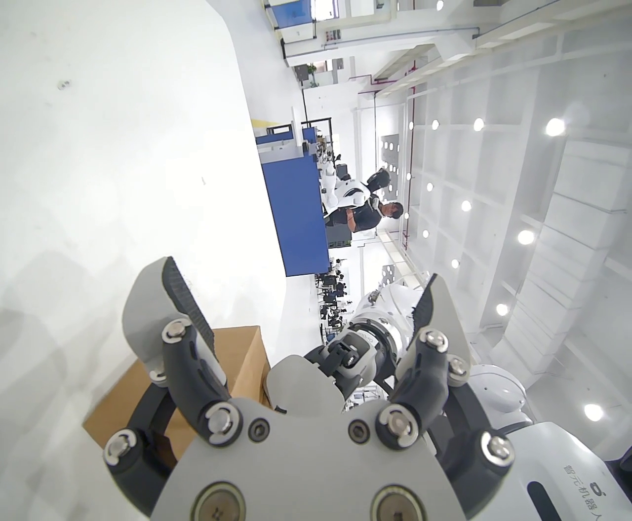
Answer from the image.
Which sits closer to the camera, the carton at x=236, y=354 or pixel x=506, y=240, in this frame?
Looks like the carton at x=236, y=354.
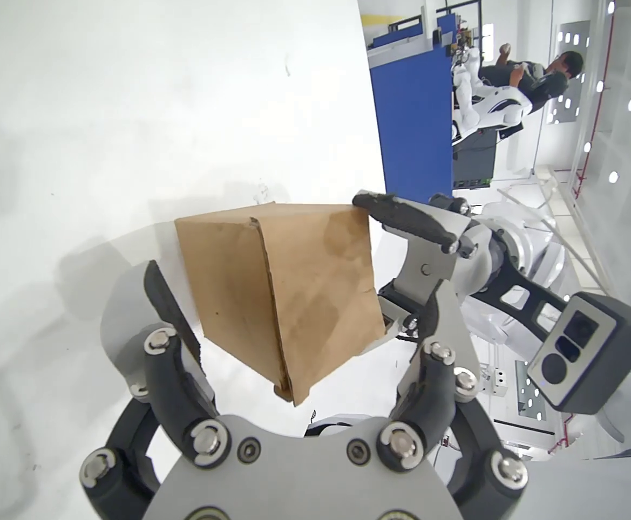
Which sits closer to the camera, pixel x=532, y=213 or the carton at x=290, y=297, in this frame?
Looks like the carton at x=290, y=297.
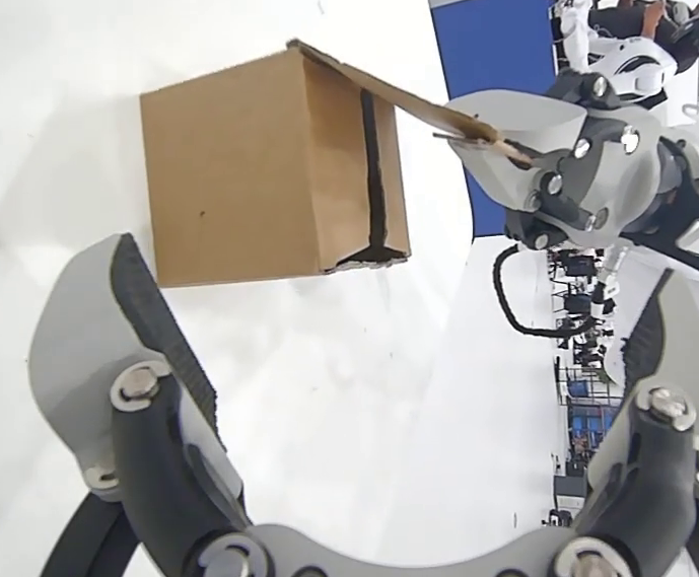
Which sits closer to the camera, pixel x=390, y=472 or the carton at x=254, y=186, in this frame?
Looks like the carton at x=254, y=186.
